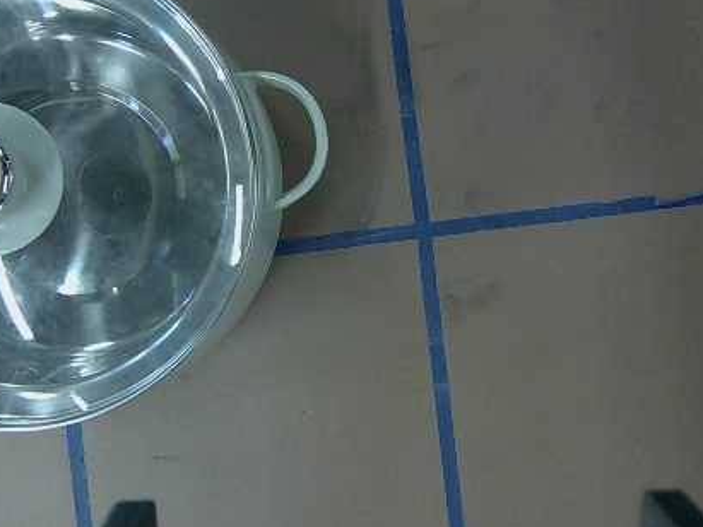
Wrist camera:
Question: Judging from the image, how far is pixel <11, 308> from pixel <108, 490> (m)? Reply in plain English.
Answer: Pixel <108, 490> lies at a distance from pixel <11, 308> of about 0.144 m.

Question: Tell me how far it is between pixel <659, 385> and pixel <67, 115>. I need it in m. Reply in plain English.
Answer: The estimated distance from pixel <67, 115> to pixel <659, 385> is 0.414 m.

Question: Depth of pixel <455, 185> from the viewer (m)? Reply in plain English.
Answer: The z-distance from the camera to pixel <455, 185> is 0.519 m.

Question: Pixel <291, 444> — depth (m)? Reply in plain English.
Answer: The camera is separated from pixel <291, 444> by 0.528 m.

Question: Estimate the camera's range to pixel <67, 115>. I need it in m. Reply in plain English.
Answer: Pixel <67, 115> lies at roughly 0.474 m from the camera.

